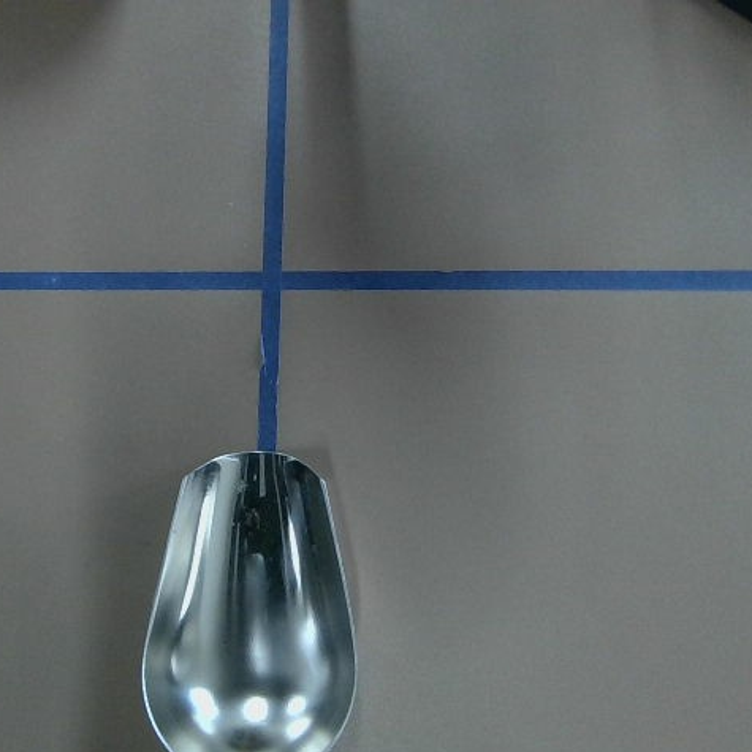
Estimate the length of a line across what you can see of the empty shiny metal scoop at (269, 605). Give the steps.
True span ≈ 9.2 cm
Endpoints: (154, 605), (349, 605)
Apparent span = 349 − 154 = 195 px
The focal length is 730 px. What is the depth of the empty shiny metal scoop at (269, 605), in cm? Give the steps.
Distance from the camera = focal length × true span / apparent span = 730 × 9.2 / 195 = 34.4 cm
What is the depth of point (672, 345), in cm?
35.9
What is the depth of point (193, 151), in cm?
39.3
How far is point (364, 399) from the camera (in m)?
0.373
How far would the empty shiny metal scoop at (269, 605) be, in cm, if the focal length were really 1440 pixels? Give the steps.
Distance from the camera = focal length × true span / apparent span = 1440 × 9.2 / 195 = 67.9 cm
